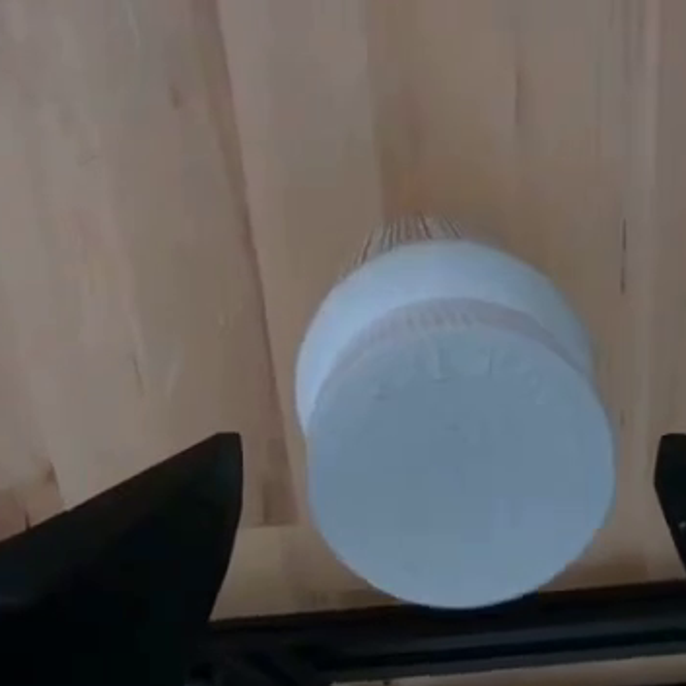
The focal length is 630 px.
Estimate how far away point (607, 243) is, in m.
0.222
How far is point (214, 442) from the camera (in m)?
0.099
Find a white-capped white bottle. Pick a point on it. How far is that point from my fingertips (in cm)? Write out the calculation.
Where the fingertips would meet: at (460, 466), depth ≈ 11.0 cm
White-capped white bottle: at (455, 447), depth ≈ 9.9 cm
Ahead = object depth − fingertip depth = 9.9 − 11.0 = -1.1 cm
Right of the fingertips ≈ -0.2 cm
Down from the fingertips ≈ -0.5 cm
Straight-line distance = √(ahead² + right² + down²) = √((-1.1)² + (-0.2)² + (-0.5)²) = 1.2 cm
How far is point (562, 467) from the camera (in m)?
0.099
